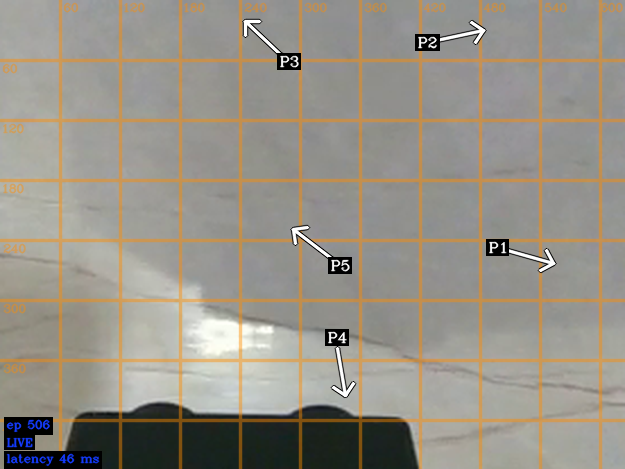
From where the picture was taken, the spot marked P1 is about one hundred nine millimetres away.
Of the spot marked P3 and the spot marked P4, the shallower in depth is the spot marked P3.
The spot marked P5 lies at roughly one hundred ten millimetres from the camera.
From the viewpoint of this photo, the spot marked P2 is ninety-eight millimetres away.
